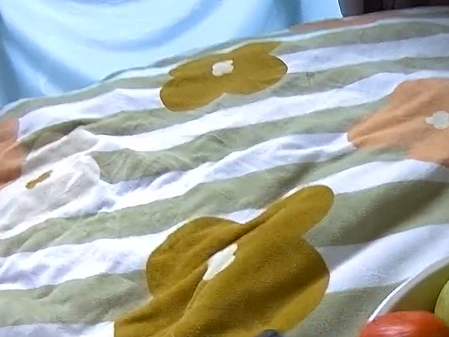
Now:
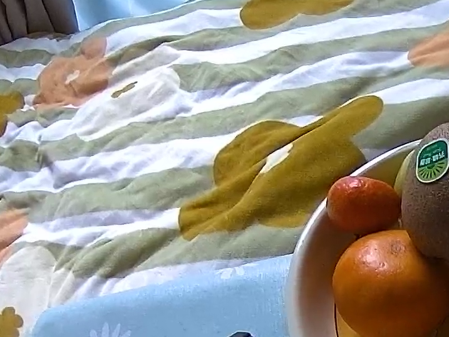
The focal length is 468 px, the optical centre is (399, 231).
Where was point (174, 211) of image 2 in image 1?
[107, 326]
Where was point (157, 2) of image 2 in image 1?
[70, 80]
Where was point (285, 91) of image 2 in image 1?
[218, 181]
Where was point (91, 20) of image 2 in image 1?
[3, 99]
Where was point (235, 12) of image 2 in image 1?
[155, 92]
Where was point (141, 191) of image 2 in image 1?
[66, 301]
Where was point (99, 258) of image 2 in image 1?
out of view
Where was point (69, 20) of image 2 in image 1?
out of view
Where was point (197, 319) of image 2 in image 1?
out of view
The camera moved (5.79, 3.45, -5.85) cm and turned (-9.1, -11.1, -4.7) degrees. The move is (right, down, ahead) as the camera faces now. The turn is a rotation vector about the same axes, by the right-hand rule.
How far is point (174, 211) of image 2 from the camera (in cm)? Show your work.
In image 1: (107, 326)
Lens distortion: too large to triangulate
Depth ~ 57.3 cm
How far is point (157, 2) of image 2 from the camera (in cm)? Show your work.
In image 1: (70, 80)
Lens distortion: too large to triangulate
Depth ~ 119.8 cm
